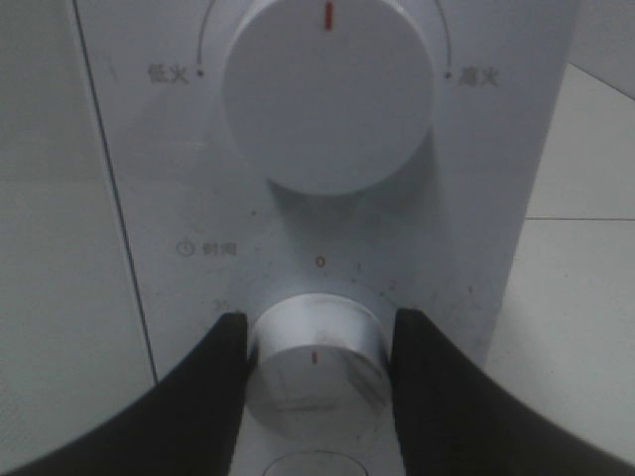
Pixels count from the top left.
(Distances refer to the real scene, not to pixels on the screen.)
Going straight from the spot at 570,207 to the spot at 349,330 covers 37.7cm.
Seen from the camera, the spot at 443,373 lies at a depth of 8.7cm.
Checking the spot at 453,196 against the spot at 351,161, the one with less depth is the spot at 351,161.
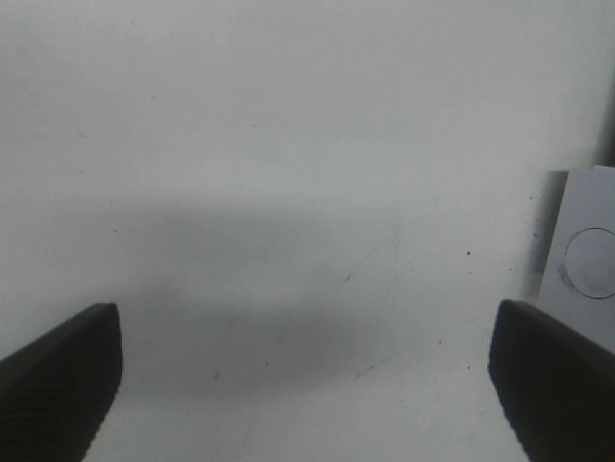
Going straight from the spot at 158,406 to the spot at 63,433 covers 15.4cm.
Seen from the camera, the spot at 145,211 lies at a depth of 21.2cm.
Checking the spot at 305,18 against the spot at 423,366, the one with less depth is the spot at 305,18.
